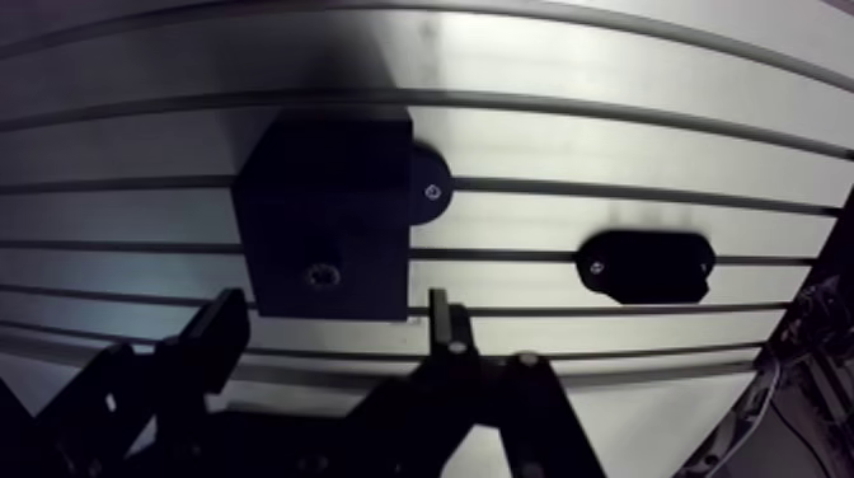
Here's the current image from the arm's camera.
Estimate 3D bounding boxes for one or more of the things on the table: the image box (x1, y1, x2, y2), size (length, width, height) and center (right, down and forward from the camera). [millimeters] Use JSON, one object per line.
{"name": "black plastic bracket", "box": [576, 230, 715, 304], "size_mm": [98, 33, 34], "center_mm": [143, 17, 287]}

